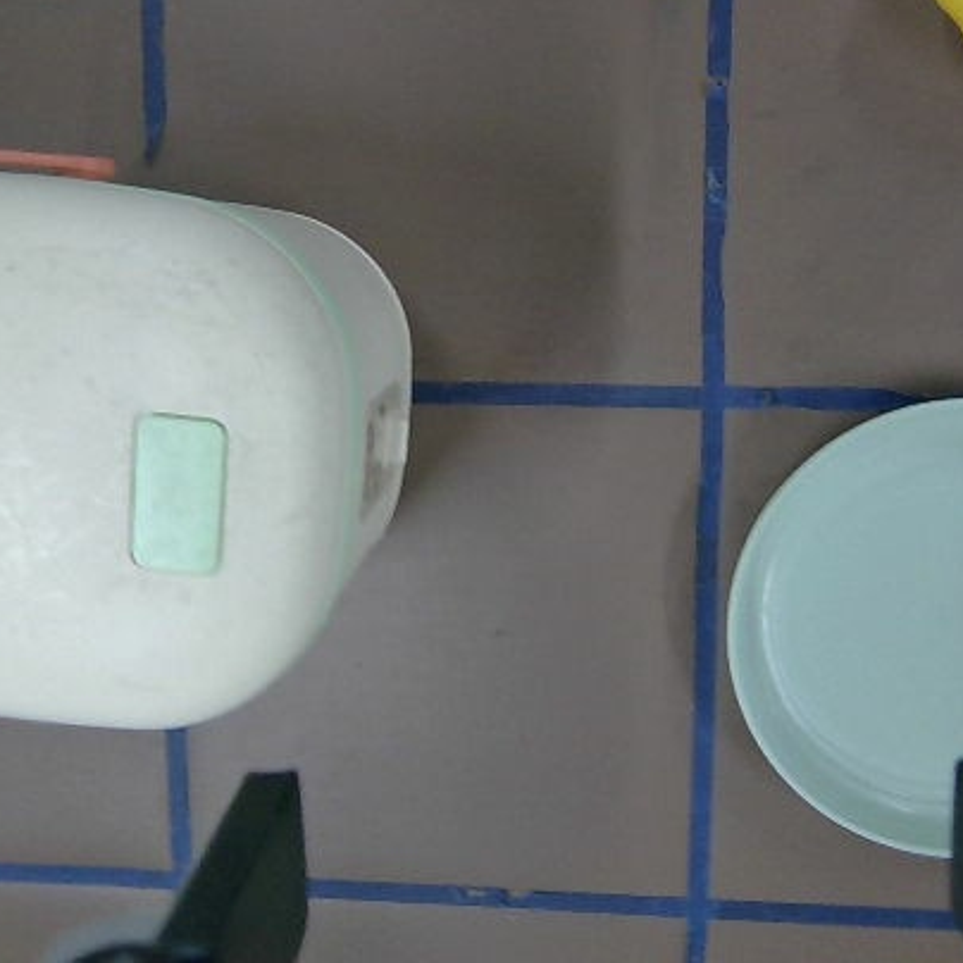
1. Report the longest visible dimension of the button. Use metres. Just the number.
0.045
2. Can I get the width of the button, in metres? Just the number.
0.025
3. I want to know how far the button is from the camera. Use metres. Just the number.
0.308
